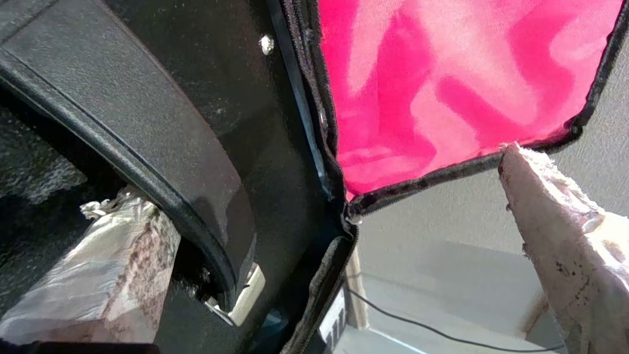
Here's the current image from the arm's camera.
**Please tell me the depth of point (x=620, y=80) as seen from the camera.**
Roughly 256 mm from the viewpoint.

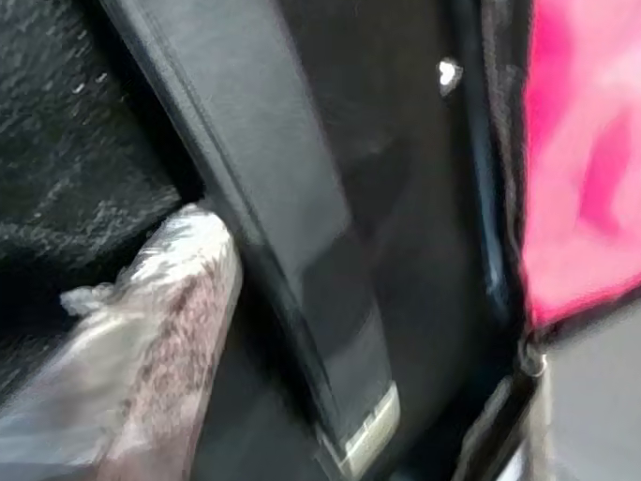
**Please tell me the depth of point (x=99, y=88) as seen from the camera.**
Roughly 119 mm from the viewpoint.

